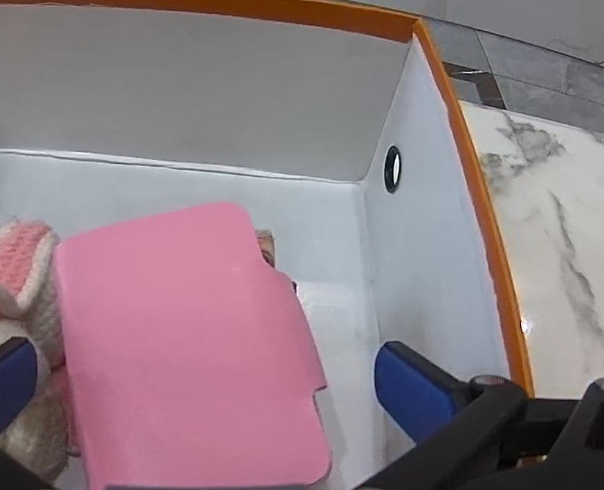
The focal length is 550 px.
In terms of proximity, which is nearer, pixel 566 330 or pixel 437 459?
pixel 437 459

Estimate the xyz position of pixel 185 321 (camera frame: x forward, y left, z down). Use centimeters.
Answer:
(16.6, 3.6, 2.4)

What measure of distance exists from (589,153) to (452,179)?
27.2 cm

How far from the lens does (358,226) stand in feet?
0.999

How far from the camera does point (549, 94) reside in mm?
1203

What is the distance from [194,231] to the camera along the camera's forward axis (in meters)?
0.183

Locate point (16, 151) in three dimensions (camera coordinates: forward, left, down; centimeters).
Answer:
(29.0, 16.6, -5.4)

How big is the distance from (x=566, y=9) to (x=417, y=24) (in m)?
1.302

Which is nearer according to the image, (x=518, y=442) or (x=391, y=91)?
(x=518, y=442)

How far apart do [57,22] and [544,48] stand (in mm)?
1428

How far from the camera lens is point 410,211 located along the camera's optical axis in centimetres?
24.2

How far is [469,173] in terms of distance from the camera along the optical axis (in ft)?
0.606

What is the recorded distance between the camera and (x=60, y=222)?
0.270m

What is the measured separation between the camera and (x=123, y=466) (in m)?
0.135

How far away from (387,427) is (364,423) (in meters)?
0.011

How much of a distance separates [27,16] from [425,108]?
0.187m

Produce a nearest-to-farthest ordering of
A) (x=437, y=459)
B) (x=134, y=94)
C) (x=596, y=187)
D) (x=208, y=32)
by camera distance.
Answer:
(x=437, y=459) → (x=208, y=32) → (x=134, y=94) → (x=596, y=187)

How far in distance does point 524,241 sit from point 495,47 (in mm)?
1135

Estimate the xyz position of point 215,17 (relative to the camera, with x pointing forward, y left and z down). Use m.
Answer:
(0.231, 0.037, -0.102)

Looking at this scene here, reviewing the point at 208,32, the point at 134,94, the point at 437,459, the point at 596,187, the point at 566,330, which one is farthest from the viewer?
the point at 596,187

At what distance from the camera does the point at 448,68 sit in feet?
3.841

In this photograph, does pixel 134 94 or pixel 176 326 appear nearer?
pixel 176 326

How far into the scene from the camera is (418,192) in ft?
0.767
